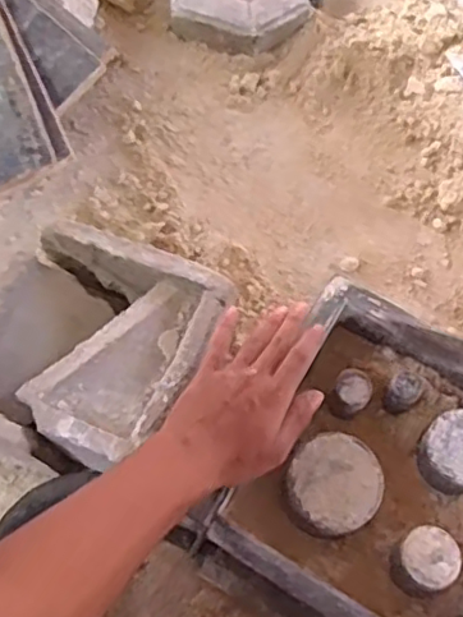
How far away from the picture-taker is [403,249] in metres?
0.778

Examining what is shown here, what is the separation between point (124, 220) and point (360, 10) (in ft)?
1.377

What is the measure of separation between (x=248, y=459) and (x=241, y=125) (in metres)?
0.453

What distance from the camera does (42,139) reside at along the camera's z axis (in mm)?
743

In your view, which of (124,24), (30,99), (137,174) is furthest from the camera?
(124,24)

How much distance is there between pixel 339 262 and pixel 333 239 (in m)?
0.032

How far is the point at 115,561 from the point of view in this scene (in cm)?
39.7

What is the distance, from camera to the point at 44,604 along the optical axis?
350 mm

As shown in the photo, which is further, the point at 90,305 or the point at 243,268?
the point at 243,268

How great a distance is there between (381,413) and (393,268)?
20.0 cm

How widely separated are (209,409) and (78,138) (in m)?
0.449

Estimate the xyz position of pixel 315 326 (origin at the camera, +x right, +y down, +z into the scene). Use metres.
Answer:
(0.071, 0.015, 0.603)

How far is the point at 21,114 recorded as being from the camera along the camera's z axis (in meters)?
0.748

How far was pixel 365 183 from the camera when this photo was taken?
81.5cm

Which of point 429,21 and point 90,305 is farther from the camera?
point 429,21

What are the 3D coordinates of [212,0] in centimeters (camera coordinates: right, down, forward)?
(-2.3, -37.9, 85.6)

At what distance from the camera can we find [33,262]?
2.288ft

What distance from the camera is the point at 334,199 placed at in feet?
2.646

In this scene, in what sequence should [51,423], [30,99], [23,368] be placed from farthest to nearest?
[30,99]
[23,368]
[51,423]

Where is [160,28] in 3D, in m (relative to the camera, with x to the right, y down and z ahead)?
(-0.092, -0.362, 0.904)

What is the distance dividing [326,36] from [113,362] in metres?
0.488

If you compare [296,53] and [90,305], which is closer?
[90,305]

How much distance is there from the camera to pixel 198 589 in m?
0.643
